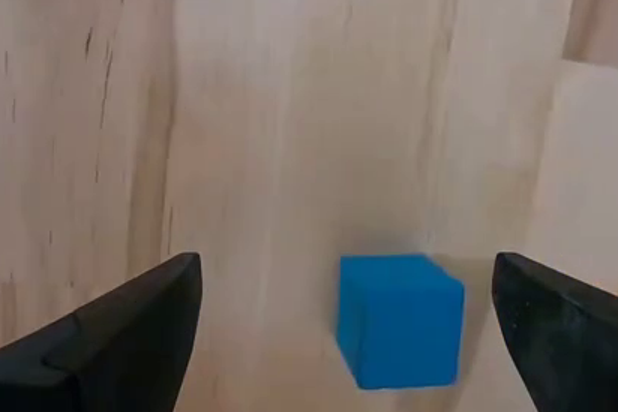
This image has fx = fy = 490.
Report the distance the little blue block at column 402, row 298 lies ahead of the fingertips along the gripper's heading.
1.8 centimetres.

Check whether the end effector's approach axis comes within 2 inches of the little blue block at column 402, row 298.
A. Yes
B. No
A

